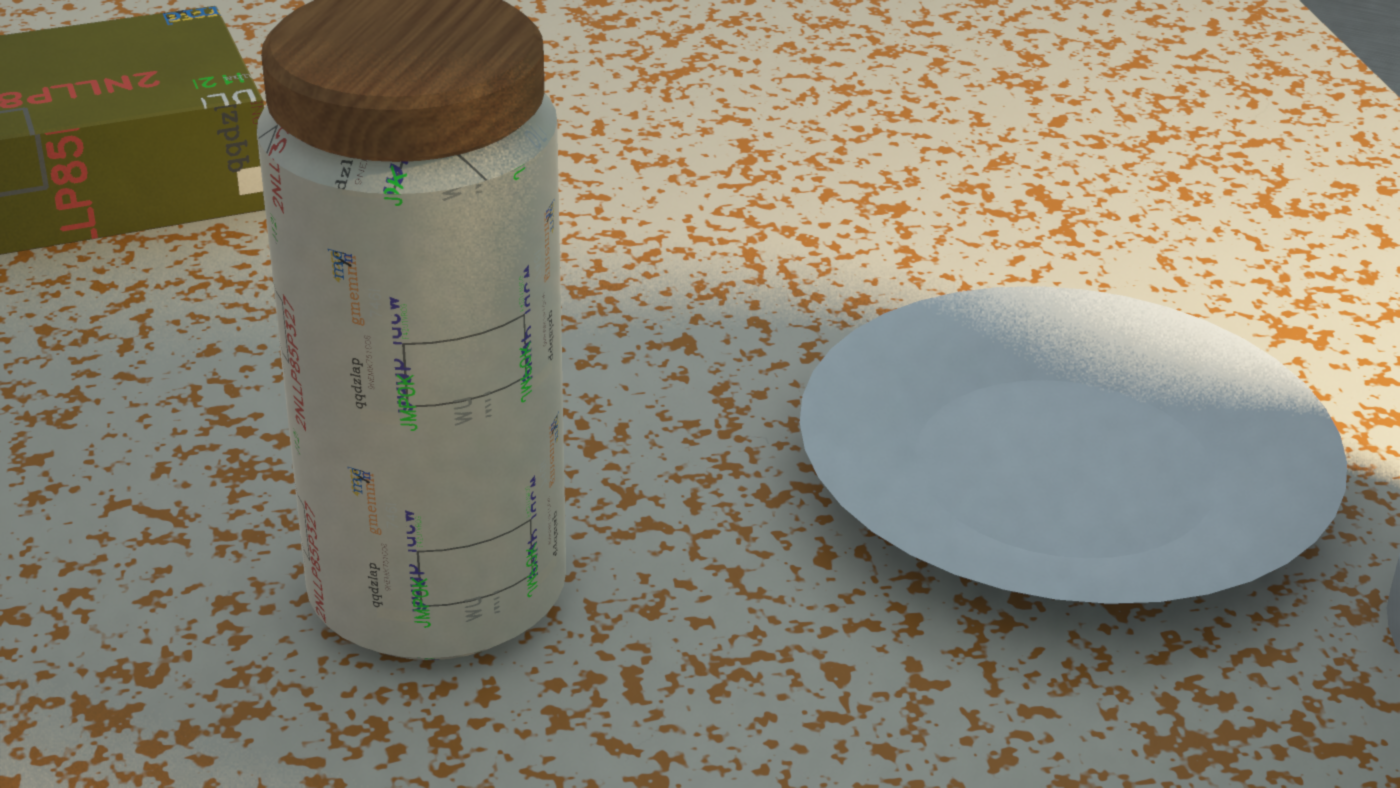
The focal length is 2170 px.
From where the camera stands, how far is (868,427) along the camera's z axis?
23.38 inches

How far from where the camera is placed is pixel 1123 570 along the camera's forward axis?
1.788 feet

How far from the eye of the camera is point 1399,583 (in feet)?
1.766

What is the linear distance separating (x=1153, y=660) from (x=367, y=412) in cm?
20.2

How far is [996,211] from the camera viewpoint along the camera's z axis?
0.715m

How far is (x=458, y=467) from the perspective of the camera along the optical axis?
19.30 inches

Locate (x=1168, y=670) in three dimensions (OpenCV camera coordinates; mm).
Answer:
(115, 68, 531)

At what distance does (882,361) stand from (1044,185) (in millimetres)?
144

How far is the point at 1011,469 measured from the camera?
0.591 meters

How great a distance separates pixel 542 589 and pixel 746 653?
0.052 meters

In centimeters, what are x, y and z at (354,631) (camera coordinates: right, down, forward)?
(-8.3, 5.7, 52.2)

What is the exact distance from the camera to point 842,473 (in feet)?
1.870

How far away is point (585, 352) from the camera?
64.1cm

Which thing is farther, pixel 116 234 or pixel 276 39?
pixel 116 234

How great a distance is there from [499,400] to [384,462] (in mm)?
30

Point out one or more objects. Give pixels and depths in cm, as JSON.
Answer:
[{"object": "jar", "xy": [418, 316], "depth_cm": 46.5}]

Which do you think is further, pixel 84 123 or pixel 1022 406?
pixel 84 123

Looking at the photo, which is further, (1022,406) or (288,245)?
(1022,406)
